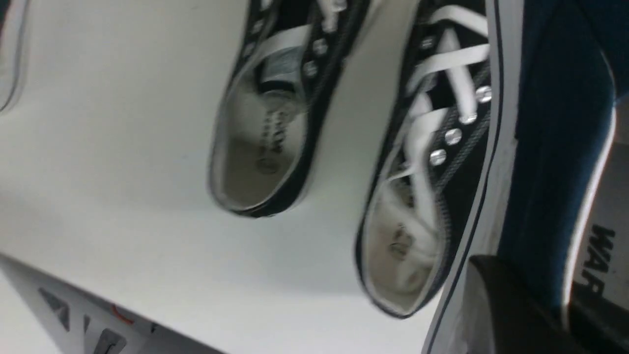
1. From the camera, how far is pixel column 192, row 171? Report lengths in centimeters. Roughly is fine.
38 centimeters
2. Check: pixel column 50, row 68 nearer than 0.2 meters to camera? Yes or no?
no
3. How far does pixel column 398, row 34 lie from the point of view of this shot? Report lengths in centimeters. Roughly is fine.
34 centimeters
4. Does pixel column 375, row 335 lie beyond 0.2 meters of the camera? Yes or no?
yes
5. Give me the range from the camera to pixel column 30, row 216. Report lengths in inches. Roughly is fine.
16 inches
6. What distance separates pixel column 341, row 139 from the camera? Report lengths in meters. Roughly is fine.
0.35 meters
